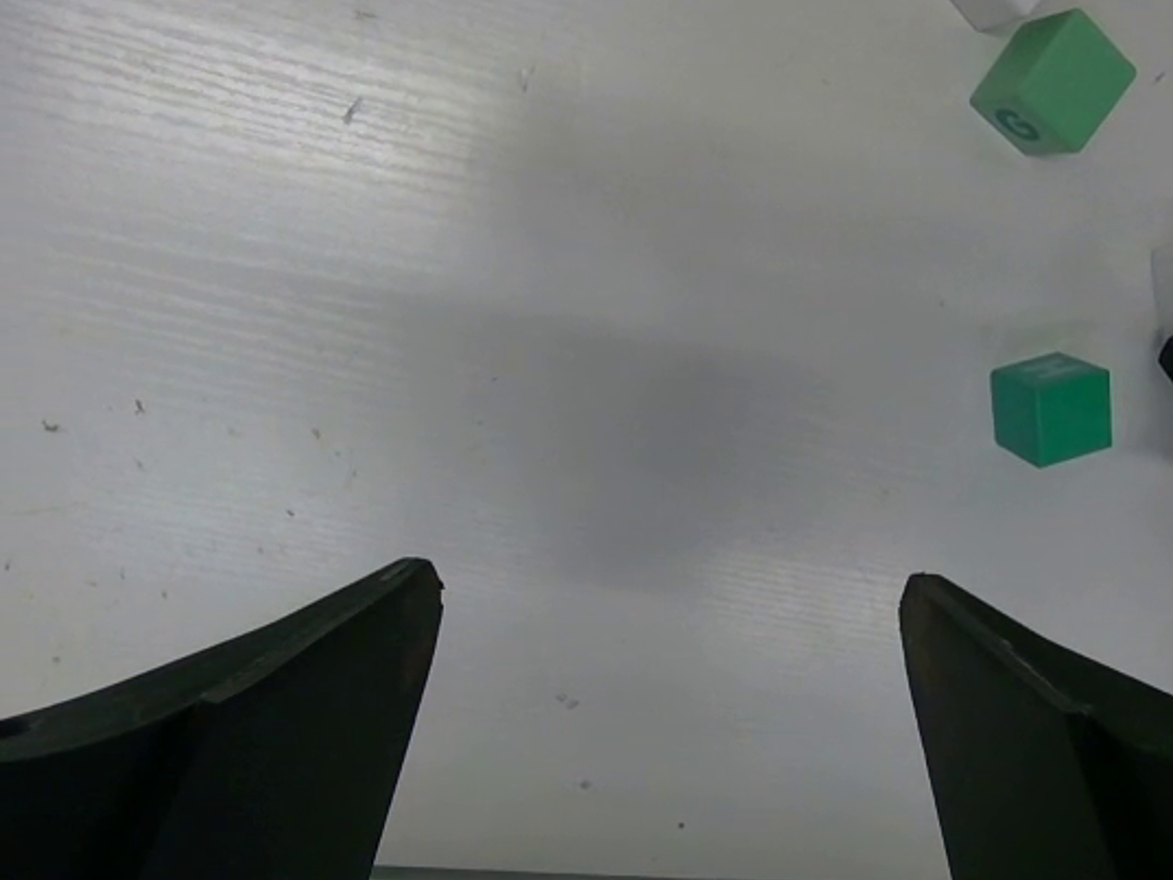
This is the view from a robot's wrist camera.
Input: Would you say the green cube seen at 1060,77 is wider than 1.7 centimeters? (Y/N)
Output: Y
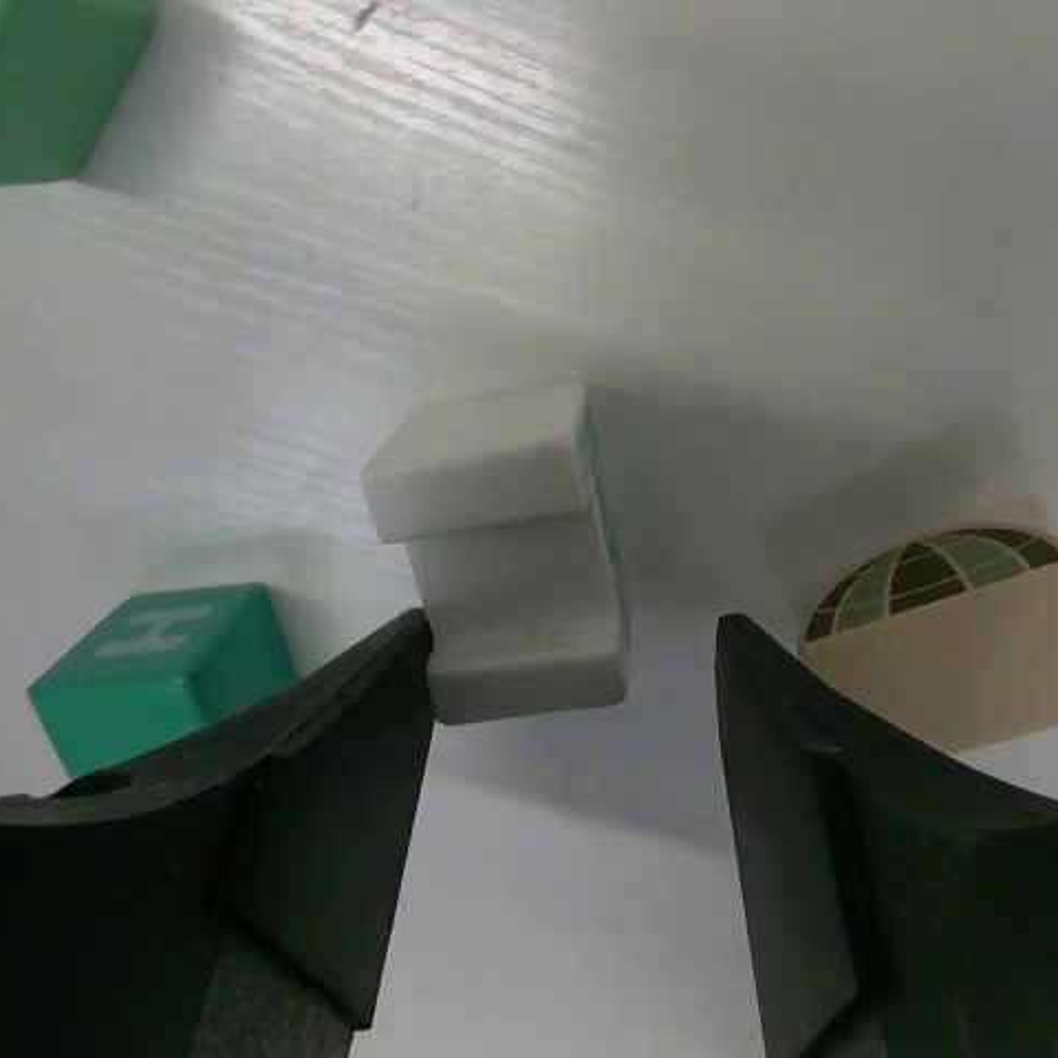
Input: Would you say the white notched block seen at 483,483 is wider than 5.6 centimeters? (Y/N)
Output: N
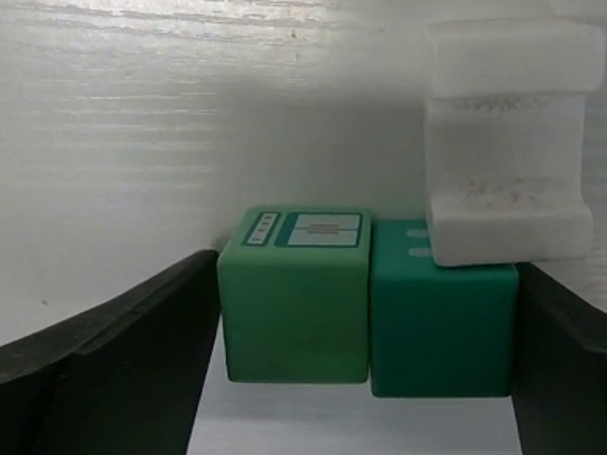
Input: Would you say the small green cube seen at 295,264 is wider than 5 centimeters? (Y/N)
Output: N
